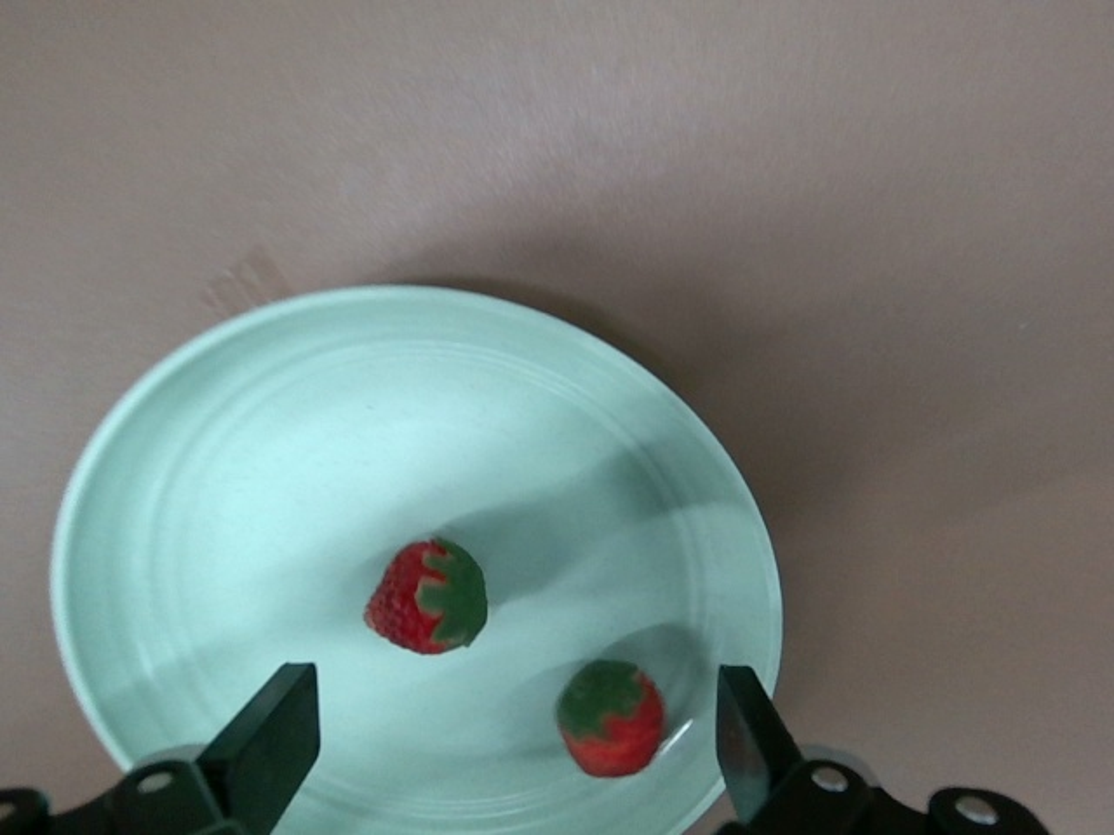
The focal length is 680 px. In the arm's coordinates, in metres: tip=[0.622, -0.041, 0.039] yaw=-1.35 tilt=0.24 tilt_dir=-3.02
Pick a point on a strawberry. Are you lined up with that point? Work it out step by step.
Strawberry: at (427, 607)
Where the gripper would land: (530, 595)
Offset right in the picture ≈ -0.026 m
Offset up in the picture ≈ 0.009 m
Picture right, in the arm's axes = (cos(yaw), sin(yaw)) = (cos(-1.35), sin(-1.35)) = (0.219, -0.976)
Picture up, in the arm's axes = (-sin(yaw), cos(yaw)) = (0.976, 0.219)
Move = offset right × picture right + offset up × picture up = -0.026 × (0.219, -0.976) + 0.009 × (0.976, 0.219) = (0.003, 0.027) m
New position = tip + move = (0.622, -0.041) + (0.003, 0.027) = (0.625, -0.014) m
Length of the move = √(0.003² + 0.027²) = 0.027 m
Lined up (within 0.02 m)? 0.027 ≥ 0.02, so no
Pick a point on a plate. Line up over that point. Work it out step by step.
Plate: at (335, 427)
Where the gripper would land: (530, 595)
Offset right in the picture ≈ -0.052 m
Offset up in the picture ≈ 0.053 m
Picture right, in the arm's axes = (cos(yaw), sin(yaw)) = (cos(-1.35), sin(-1.35)) = (0.219, -0.976)
Picture up, in the arm's axes = (-sin(yaw), cos(yaw)) = (0.976, 0.219)
Move = offset right × picture right + offset up × picture up = -0.052 × (0.219, -0.976) + 0.053 × (0.976, 0.219) = (0.040, 0.062) m
New position = tip + move = (0.622, -0.041) + (0.040, 0.062) = (0.662, 0.021) m
Length of the move = √(0.040² + 0.062²) = 0.074 m
Lined up already (within 0.02 m)? 0.074 ≥ 0.02, so no
